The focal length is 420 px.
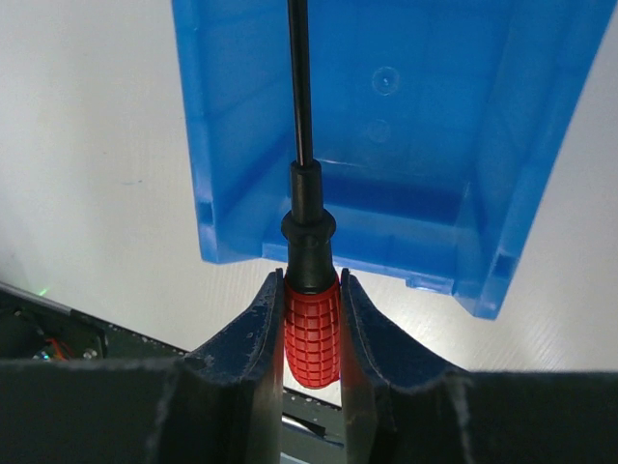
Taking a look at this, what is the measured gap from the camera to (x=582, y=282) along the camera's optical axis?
28.9 cm

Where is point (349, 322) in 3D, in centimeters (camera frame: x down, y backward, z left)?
(2.1, -9.8, -0.9)

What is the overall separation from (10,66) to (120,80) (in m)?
0.096

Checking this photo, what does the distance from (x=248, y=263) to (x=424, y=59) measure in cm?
21.4

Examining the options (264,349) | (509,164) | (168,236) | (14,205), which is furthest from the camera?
(14,205)

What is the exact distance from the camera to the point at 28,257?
44.4cm

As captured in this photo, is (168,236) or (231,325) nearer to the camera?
(231,325)

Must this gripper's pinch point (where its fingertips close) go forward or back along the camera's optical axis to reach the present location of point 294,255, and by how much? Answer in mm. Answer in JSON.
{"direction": "back", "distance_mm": 22}

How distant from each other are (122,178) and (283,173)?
152 millimetres

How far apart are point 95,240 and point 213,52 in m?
0.295

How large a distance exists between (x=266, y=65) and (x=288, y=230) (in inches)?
5.39

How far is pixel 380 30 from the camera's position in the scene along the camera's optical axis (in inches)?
9.35

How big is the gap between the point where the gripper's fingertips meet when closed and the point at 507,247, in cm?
8.4

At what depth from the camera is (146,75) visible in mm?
295

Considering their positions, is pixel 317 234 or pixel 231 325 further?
pixel 317 234

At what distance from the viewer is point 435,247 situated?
27.0 centimetres

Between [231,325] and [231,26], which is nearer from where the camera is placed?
[231,325]

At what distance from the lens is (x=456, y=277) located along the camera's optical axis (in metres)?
0.248

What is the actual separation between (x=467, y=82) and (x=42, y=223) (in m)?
0.399

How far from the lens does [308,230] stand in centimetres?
12.3

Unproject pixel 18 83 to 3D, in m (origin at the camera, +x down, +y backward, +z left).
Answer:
(-0.116, -0.328, 0.227)

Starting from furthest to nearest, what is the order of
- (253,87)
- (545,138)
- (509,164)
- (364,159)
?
(364,159) > (253,87) > (509,164) > (545,138)

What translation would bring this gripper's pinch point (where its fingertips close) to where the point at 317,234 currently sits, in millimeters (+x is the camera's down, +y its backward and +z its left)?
(-16, 27, 0)

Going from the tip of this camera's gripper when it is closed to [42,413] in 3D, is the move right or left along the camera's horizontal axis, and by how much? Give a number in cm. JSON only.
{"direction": "left", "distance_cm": 2.3}

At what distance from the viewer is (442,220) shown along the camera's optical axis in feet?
0.946

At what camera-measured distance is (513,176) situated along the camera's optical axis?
0.168m

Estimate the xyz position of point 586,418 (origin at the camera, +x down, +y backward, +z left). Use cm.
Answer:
(1.4, -3.1, -2.1)
